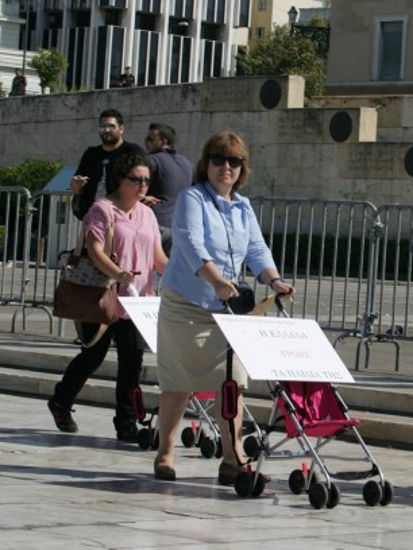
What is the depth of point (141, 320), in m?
12.060
